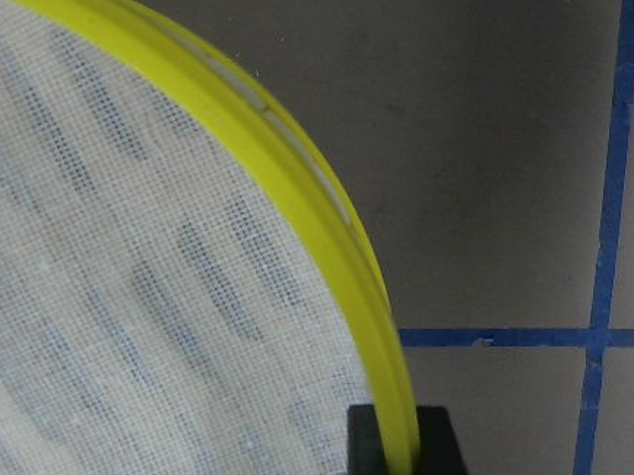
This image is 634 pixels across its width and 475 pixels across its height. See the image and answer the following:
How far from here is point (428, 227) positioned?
32.6 cm

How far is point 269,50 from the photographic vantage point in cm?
30.3

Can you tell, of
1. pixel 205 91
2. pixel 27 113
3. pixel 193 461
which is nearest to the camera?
pixel 205 91

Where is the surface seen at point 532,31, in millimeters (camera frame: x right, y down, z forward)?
(98, -94, 301)

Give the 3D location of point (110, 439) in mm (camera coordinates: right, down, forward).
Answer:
(-50, 49, 171)

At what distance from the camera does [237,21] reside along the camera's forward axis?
0.300 metres

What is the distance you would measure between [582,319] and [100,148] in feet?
0.883

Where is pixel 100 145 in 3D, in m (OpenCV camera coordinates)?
(-0.048, -0.020, 0.151)

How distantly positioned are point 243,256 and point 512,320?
21.9 centimetres

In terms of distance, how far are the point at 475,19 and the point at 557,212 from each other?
0.100 metres

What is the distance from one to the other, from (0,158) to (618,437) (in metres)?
0.333

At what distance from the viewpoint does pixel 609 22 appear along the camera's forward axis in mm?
300

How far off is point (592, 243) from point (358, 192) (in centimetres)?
11.8

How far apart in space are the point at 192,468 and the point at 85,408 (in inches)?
1.17

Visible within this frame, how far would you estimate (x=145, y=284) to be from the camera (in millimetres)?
161

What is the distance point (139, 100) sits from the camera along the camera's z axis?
146mm

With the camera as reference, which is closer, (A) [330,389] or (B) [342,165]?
(A) [330,389]

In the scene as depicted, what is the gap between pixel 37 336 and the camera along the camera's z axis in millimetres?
166

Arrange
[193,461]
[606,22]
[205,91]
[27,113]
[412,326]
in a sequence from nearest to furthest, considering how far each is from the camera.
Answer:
[205,91]
[27,113]
[193,461]
[606,22]
[412,326]

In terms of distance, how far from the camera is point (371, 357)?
0.129 meters

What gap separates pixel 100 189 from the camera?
0.154 m

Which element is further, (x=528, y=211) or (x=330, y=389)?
(x=528, y=211)

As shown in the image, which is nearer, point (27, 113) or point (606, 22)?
point (27, 113)
